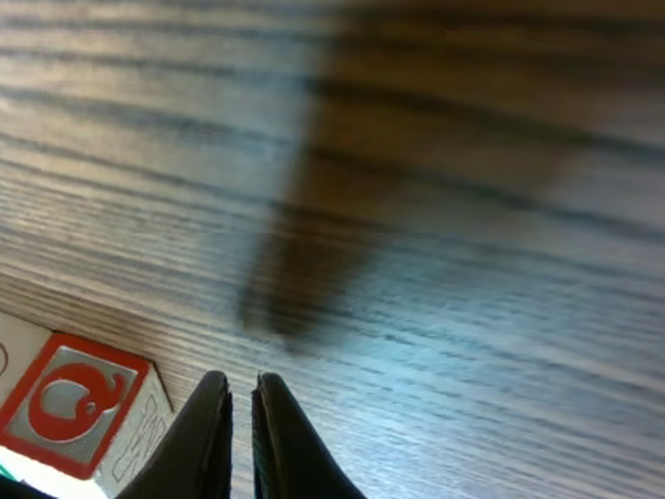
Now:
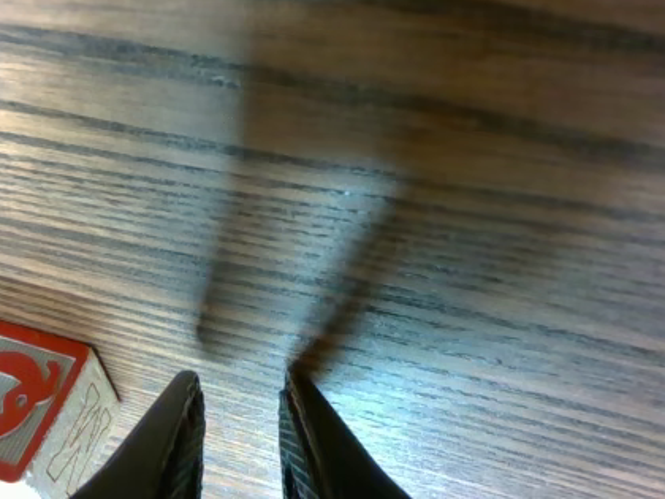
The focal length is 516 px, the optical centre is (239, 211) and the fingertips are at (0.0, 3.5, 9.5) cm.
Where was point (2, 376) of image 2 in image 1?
[73, 385]
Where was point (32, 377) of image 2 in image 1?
[100, 387]
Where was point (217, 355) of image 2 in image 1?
[253, 371]
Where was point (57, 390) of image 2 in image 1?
[122, 400]
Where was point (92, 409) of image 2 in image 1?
[150, 418]
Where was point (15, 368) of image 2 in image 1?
[84, 378]
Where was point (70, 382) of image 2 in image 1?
[133, 393]
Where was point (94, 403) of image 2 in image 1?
[152, 412]
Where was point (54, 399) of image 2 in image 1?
[119, 408]
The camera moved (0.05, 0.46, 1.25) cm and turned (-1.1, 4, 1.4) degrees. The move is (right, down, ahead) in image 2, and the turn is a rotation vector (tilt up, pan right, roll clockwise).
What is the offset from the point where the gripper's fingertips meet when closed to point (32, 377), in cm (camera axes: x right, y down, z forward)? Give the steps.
Match in image 1: (100, 387)
Lens distortion: small, but there's too little parallax to triangulate reliably
Depth by eye ≈ 10.7 cm
Right of the camera = (x - centre x) · depth / focal length = (32 - 239) · 10.7 / 516 = -4.3 cm
Down from the camera = (y - centre y) · depth / focal length = (377 - 211) · 10.7 / 516 = 3.4 cm
From the fingertips = (right, down, depth) - fingertips = (-4.3, 3.4, 10.7) - (0.0, 3.5, 9.5) = (-4.3, -0.1, 1.2) cm
Between the fingers? maybe
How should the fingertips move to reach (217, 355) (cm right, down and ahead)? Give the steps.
Match in image 1: (253, 371)
Lens distortion: small
Corrected for the turn = (253, 371) rotated by (1.1, -4, -1.4) degrees = (221, 360)
Disparity in y = 360 - 355 = 5 px, too small to triangulate
Depth by eye ≈ 9.8 cm
Right of the camera = (x - centre x) · depth / focal length = (217 - 239) · 9.8 / 516 = -0.4 cm
Down from the camera = (y - centre y) · depth / focal length = (355 - 211) · 9.8 / 516 = 2.7 cm
From the fingertips = (right, down, depth) - fingertips = (-0.4, 2.7, 9.8) - (0.0, 3.5, 9.5) = (-0.4, -0.8, 0.3) cm
Between the fingers? maybe
